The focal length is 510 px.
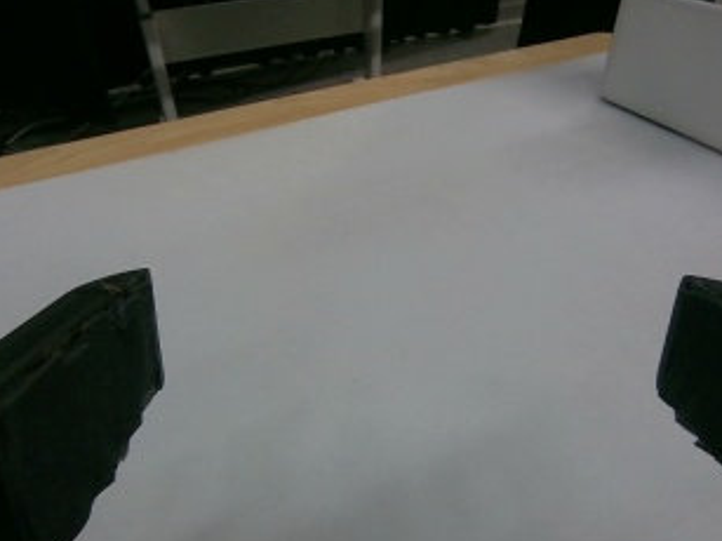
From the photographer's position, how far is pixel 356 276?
0.282 meters

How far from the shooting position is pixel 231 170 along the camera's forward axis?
1.196 feet

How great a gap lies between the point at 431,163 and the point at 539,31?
1334 millimetres

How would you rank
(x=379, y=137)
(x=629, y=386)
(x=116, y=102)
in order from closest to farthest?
(x=629, y=386)
(x=379, y=137)
(x=116, y=102)

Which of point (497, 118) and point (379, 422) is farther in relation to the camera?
point (497, 118)

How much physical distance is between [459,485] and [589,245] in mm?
177

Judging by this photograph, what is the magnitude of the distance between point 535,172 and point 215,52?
1539mm

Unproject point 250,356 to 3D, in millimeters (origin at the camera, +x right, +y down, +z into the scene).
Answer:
(-52, 40, 240)

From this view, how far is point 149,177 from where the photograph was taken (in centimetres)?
35.6

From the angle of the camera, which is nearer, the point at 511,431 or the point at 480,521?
the point at 480,521

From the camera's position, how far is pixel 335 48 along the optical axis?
2.236 meters

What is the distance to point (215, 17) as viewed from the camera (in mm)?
1567

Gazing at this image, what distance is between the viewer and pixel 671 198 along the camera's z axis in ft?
1.126

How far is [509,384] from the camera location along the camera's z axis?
9.02 inches

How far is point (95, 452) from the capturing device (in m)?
0.070

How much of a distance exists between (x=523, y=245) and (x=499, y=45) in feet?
8.030

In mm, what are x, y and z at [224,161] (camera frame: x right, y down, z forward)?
(-100, -80, 374)

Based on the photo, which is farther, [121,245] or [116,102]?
[116,102]

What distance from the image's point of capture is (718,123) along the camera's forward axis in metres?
0.378

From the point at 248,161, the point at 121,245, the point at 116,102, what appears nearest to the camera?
the point at 121,245

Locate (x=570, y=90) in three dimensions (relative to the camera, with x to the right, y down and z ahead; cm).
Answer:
(19.6, -16.8, 47.6)

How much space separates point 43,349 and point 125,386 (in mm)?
17

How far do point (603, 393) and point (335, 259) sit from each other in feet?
0.500
